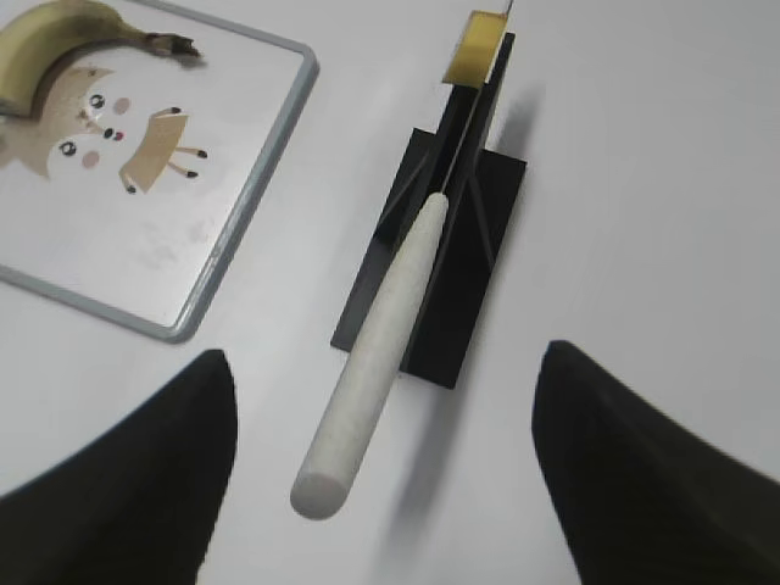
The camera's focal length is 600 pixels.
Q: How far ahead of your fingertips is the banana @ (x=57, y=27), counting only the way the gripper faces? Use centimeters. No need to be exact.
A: About 34 cm
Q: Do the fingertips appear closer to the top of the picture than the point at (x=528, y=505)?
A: Yes
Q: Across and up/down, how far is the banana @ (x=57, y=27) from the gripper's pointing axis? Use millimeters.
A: Left by 211 mm / up by 54 mm
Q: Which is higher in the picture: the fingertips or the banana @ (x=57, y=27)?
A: The banana @ (x=57, y=27)
